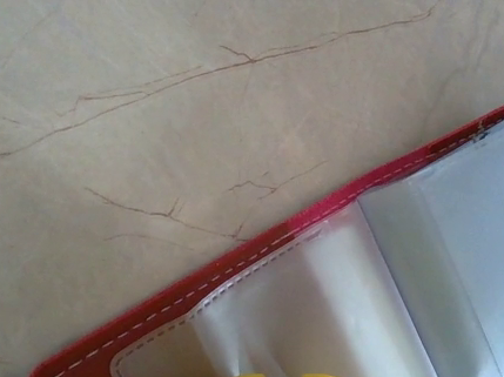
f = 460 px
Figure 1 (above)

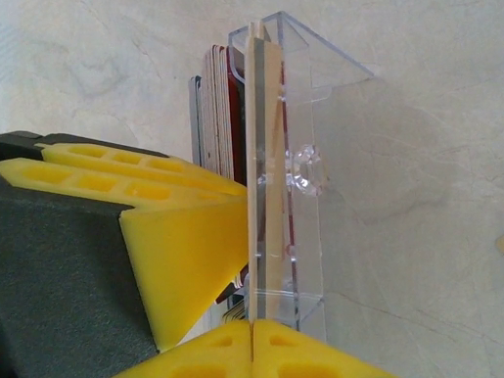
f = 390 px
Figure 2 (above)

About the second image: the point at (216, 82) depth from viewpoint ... 14cm
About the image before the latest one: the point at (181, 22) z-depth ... 10cm
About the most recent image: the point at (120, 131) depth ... 33cm
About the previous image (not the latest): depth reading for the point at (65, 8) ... 9cm
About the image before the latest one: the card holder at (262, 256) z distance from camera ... 10cm
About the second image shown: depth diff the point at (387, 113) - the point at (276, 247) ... 10cm
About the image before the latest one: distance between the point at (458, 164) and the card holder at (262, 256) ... 5cm
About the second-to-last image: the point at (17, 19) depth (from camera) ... 9cm
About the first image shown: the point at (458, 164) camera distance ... 10cm
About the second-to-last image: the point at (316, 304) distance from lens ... 10cm
